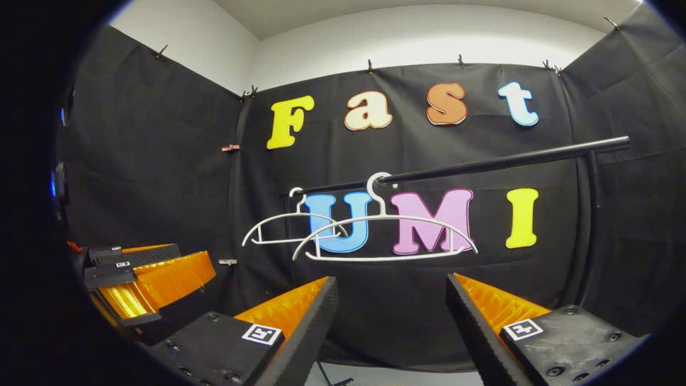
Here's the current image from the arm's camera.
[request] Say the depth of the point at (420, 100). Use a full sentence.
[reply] The distance from the camera to the point at (420, 100) is 87.4 cm.
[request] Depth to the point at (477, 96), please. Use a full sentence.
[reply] The range from the camera to the point at (477, 96) is 78.5 cm.
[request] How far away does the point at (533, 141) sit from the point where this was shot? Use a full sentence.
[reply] The z-distance from the camera to the point at (533, 141) is 67.9 cm.
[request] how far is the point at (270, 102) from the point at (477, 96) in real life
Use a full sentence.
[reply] The point at (477, 96) and the point at (270, 102) sit about 107.4 cm from each other.
